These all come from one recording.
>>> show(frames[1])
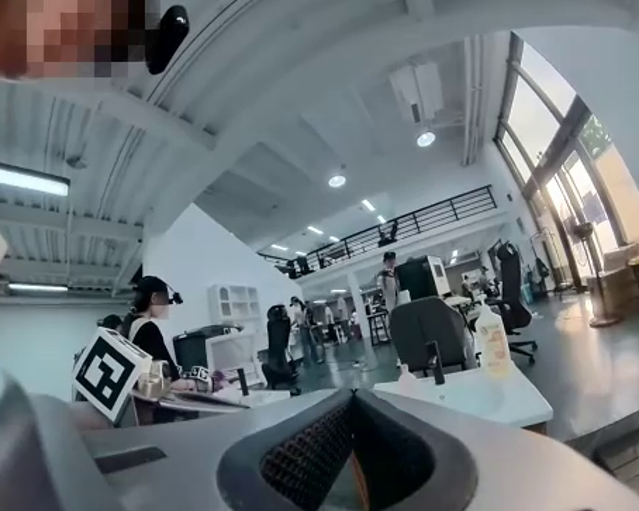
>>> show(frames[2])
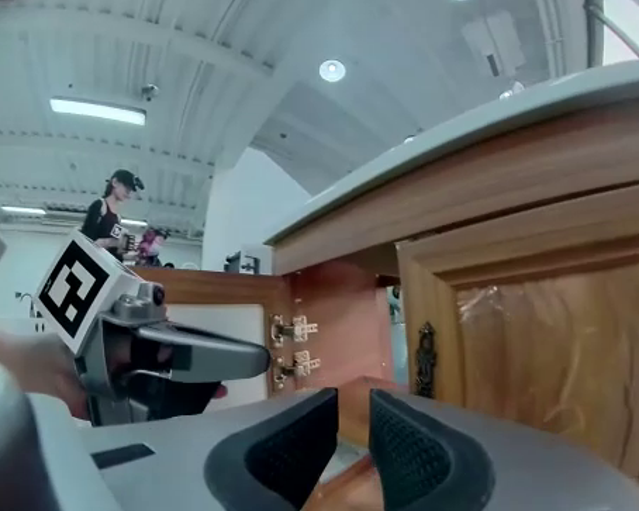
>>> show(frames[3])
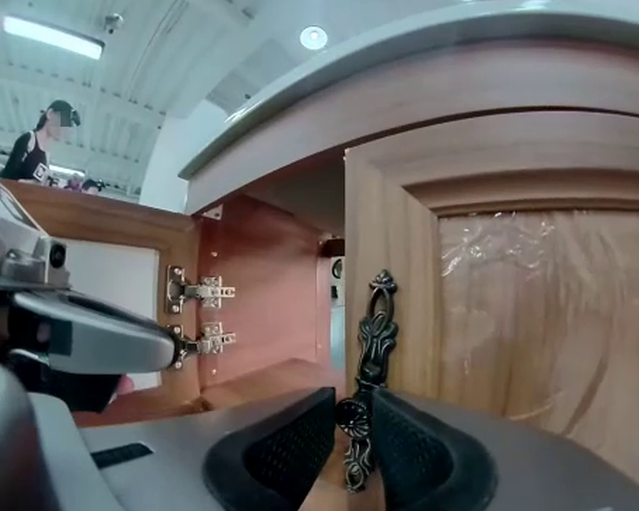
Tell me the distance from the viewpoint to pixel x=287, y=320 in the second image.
0.39 meters
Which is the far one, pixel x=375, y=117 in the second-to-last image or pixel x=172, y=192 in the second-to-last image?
Pixel x=375, y=117 in the second-to-last image
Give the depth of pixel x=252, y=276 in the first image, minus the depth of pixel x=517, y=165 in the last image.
4.66 meters
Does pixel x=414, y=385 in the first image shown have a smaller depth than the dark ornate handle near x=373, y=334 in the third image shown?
No
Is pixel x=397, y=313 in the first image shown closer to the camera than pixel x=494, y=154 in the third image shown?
No
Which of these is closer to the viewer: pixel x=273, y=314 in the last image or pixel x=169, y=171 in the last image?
Pixel x=273, y=314 in the last image
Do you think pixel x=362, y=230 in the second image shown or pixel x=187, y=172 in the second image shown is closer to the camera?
Pixel x=362, y=230 in the second image shown
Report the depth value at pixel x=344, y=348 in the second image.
0.48 meters
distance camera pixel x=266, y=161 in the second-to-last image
4.54 meters
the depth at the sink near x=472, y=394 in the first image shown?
0.50 meters
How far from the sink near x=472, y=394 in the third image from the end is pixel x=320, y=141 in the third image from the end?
6.64 meters
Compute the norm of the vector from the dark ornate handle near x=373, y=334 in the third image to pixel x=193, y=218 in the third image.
0.29 meters
